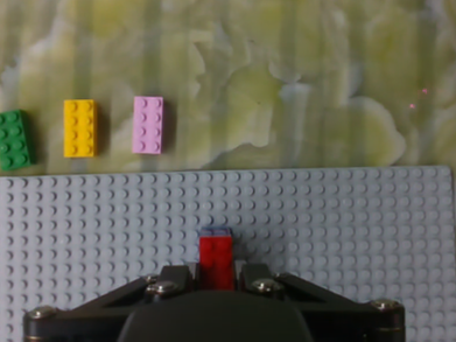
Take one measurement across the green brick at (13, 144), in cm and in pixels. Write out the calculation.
Real size ≈ 3.1 cm
Endpoints: (8, 112), (18, 167)
Size in pixels = √((18 - 8)² + (167 - 112)²) = 56 px
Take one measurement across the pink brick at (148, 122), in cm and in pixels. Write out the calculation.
Real size ≈ 3.1 cm
Endpoints: (148, 97), (148, 153)
Size in pixels = 153 - 97 = 56 px
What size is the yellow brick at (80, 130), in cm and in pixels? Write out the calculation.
Real size ≈ 3.1 cm
Endpoints: (80, 100), (80, 156)
Size in pixels = 156 - 100 = 56 px
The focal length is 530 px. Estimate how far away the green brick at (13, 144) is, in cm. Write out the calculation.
Depth = focal length · real size / size in pixels = 530 · 3.1 / 56 = 29.3 cm
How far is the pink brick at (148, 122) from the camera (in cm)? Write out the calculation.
Depth = focal length · real size / size in pixels = 530 · 3.1 / 56 = 29.3 cm
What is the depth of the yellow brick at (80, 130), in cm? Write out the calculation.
Depth = focal length · real size / size in pixels = 530 · 3.1 / 56 = 29.3 cm
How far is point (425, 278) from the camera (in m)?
0.294
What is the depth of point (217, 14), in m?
0.306
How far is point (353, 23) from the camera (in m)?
0.307
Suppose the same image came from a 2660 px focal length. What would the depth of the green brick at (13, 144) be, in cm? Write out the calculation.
Depth = focal length · real size / size in pixels = 2660 · 3.1 / 56 = 147.2 cm
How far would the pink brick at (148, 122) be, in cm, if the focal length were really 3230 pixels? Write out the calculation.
Depth = focal length · real size / size in pixels = 3230 · 3.1 / 56 = 178.8 cm
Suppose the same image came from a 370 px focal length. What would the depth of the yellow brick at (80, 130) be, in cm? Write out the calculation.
Depth = focal length · real size / size in pixels = 370 · 3.1 / 56 = 20.5 cm
